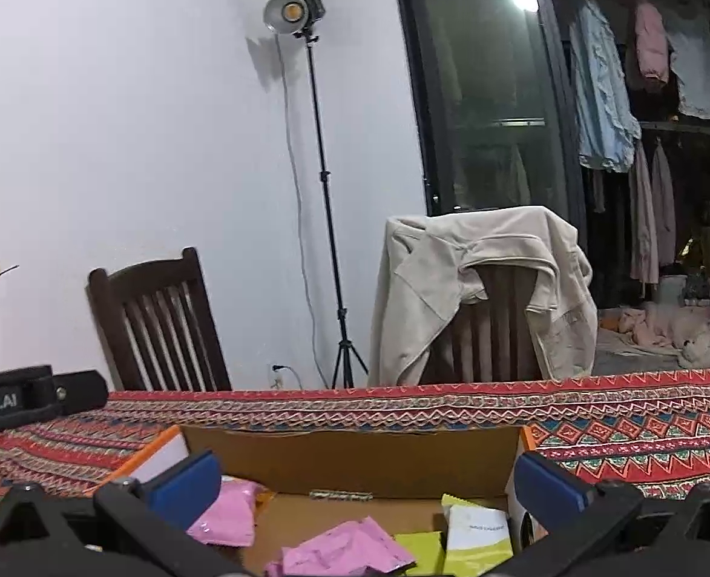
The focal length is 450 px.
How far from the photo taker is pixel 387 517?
0.337m

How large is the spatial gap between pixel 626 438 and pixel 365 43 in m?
1.832

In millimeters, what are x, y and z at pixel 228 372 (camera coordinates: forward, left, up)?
(1330, 390, -250)

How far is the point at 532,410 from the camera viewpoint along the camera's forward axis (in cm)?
48.9

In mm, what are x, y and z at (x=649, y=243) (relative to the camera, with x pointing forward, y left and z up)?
(2549, -1956, 368)

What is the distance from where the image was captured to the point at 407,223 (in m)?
1.134

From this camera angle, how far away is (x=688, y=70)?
6.495 feet

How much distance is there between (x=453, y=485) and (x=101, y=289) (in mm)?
802

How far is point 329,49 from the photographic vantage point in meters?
1.729

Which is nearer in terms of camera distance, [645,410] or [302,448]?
[302,448]

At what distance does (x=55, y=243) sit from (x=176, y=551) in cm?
91.7

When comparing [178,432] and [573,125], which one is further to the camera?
[573,125]

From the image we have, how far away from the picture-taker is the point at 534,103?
70.40 inches

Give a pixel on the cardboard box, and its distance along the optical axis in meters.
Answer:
(355, 456), 0.364 meters

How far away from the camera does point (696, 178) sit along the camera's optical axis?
2730 mm

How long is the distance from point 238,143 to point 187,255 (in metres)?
0.529

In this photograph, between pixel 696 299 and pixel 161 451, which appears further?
pixel 696 299

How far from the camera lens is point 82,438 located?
0.555m
